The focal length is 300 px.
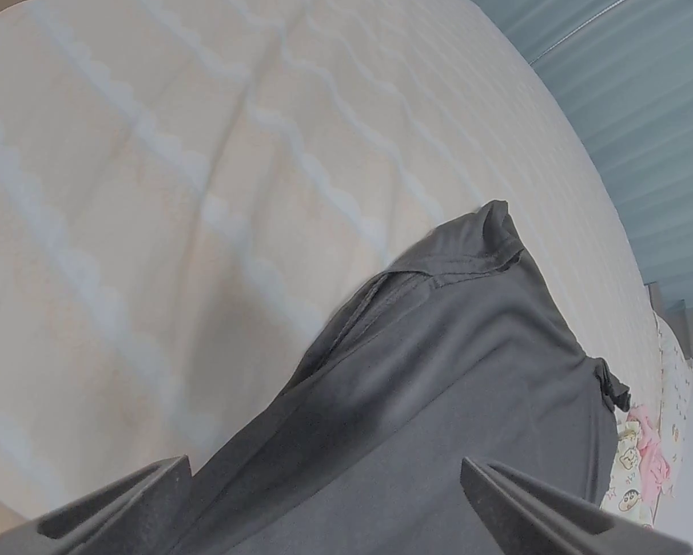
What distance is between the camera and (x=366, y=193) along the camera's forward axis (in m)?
0.21

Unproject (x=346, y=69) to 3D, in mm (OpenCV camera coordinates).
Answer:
(3, -200, 260)

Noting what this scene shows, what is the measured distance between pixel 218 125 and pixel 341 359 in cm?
16.1

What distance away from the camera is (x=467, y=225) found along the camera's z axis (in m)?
0.25

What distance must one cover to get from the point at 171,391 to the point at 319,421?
0.08 meters

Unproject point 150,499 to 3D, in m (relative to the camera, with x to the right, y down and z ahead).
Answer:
(-0.052, 0.057, 0.055)

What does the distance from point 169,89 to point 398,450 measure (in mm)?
272

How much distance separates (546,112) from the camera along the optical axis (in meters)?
0.69

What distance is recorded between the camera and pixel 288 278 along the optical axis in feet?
0.54

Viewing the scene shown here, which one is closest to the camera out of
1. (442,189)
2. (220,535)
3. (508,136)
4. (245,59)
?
(220,535)

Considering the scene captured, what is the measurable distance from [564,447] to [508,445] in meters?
0.14

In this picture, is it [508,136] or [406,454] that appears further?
[508,136]

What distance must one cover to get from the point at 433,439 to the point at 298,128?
9.21 inches

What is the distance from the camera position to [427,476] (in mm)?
168

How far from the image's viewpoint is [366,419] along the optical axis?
0.16m

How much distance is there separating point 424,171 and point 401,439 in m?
0.22

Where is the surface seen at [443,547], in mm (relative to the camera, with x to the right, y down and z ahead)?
(75, 191, 158)

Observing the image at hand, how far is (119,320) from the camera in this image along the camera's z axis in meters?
0.11

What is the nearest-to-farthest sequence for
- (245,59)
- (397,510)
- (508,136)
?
(397,510) → (245,59) → (508,136)

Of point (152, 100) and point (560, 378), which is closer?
point (152, 100)

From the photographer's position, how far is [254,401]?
133 mm

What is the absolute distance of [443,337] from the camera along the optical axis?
20.7 cm

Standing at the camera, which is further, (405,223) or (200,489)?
(405,223)
